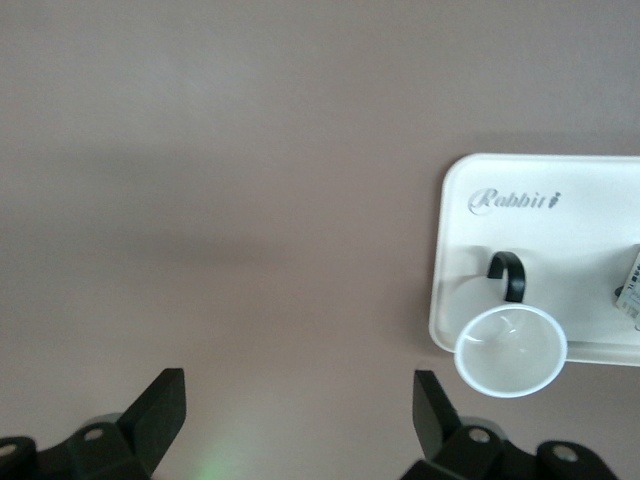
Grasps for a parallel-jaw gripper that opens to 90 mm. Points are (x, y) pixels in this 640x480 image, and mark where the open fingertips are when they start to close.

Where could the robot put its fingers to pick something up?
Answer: [[430, 349], [482, 324]]

